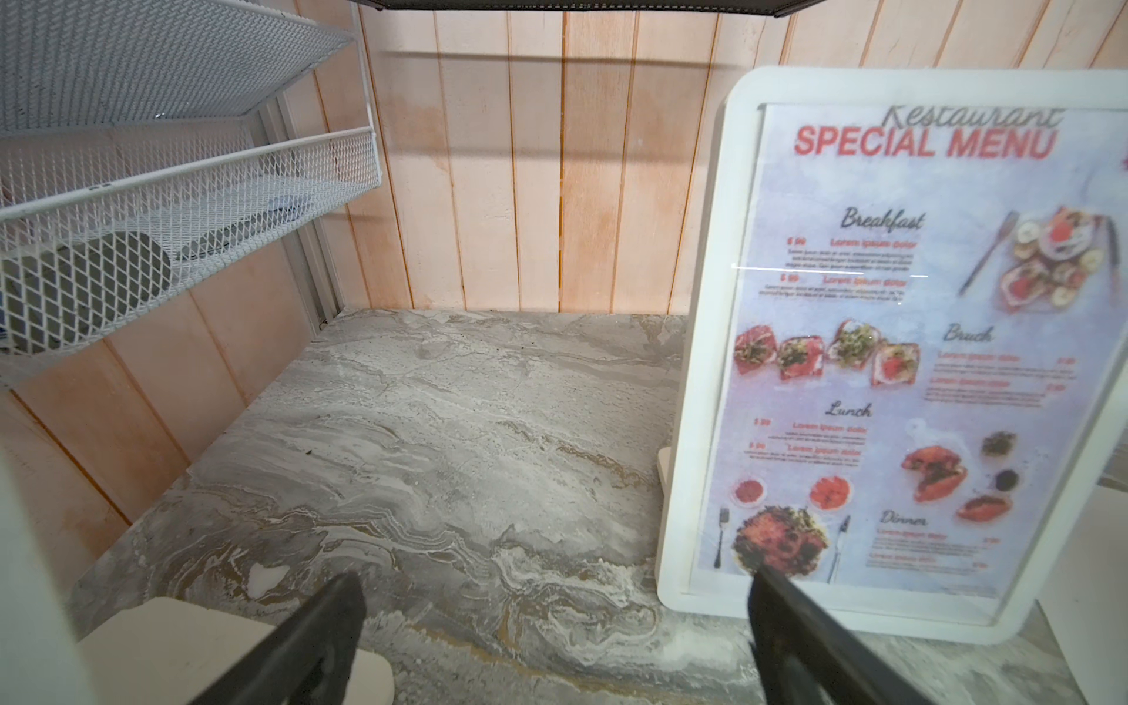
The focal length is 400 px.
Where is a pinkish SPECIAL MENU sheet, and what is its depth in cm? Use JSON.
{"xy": [884, 366], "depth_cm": 15.2}
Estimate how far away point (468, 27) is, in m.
0.35
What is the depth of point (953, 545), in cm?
17.0
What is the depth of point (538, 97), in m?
0.37
